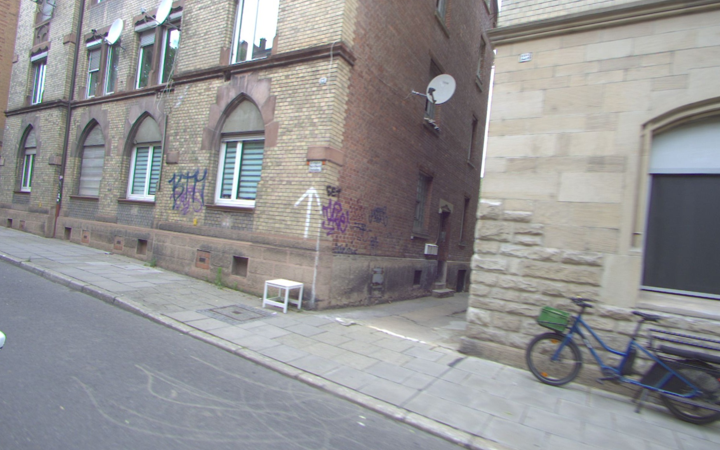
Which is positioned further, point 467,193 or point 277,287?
point 467,193

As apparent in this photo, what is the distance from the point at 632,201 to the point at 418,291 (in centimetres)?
733

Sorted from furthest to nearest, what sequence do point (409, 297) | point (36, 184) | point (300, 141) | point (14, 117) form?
1. point (14, 117)
2. point (36, 184)
3. point (409, 297)
4. point (300, 141)

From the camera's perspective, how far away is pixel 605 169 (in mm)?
4966

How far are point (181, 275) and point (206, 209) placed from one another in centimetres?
169

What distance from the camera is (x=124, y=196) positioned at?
38.6 ft

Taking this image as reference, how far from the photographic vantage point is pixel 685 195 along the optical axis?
4.66m

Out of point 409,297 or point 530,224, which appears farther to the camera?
point 409,297

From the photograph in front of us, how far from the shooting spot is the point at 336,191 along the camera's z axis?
25.4 feet

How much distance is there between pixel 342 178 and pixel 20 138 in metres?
15.2

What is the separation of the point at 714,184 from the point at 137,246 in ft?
40.5

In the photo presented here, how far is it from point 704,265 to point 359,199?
582 centimetres

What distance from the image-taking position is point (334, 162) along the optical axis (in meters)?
7.60

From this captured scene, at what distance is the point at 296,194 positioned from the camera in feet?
25.5

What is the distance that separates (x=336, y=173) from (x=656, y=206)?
16.9ft

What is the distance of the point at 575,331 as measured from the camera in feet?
15.0

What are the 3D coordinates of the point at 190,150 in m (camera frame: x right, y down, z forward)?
(-4.20, -1.78, 9.66)

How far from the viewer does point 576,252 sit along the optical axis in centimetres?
503

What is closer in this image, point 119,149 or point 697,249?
point 697,249

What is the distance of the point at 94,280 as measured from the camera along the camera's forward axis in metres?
7.43

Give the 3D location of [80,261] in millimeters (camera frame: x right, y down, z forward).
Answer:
(-6748, 865, 9306)

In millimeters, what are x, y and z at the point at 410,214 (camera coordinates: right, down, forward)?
(1431, -289, 10857)

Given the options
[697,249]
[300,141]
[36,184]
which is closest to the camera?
[697,249]
